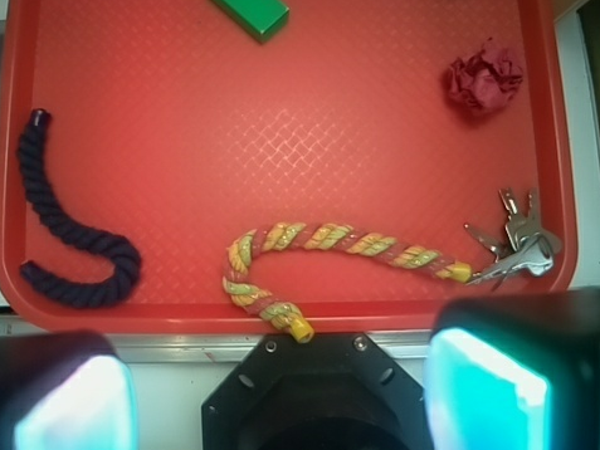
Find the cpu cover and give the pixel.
I can't see the cpu cover here.

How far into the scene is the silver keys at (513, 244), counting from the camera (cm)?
29.9 cm

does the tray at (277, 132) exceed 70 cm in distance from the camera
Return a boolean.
false

